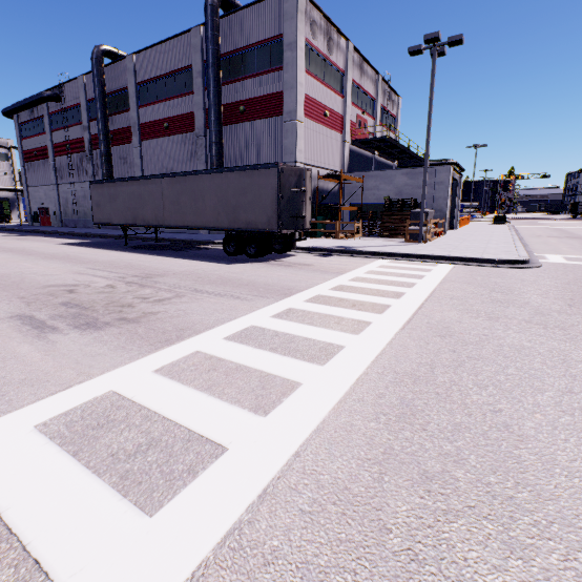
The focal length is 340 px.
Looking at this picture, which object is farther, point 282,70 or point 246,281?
point 282,70

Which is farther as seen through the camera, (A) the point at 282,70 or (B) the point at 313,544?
(A) the point at 282,70

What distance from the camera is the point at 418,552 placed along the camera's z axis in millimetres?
2268

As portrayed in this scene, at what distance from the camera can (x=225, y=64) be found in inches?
899

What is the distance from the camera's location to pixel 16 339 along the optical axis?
550 cm

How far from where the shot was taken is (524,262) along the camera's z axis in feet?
43.0

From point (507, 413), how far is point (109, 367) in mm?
4904

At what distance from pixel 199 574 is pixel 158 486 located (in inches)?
31.3

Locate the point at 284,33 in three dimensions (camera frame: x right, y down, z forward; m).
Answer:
(-0.45, -15.89, 19.89)

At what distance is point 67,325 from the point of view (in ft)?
20.4

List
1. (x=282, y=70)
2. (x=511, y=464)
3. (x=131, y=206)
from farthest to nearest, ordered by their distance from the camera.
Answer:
(x=282, y=70) → (x=131, y=206) → (x=511, y=464)

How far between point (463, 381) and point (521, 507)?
191cm

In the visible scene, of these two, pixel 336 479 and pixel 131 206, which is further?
pixel 131 206

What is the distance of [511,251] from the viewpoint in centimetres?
1545

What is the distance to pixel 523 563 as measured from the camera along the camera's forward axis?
223 centimetres

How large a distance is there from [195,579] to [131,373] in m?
2.93

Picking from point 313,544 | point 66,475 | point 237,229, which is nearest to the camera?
point 313,544

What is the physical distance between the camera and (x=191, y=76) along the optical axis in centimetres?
2452

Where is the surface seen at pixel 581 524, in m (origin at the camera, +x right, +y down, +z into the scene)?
(1.99, 1.60, 2.51)

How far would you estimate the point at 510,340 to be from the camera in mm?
5788

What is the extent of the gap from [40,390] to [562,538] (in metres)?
5.11

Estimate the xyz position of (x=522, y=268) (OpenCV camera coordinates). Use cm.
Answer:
(838, -86, 1265)

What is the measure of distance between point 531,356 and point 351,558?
173 inches
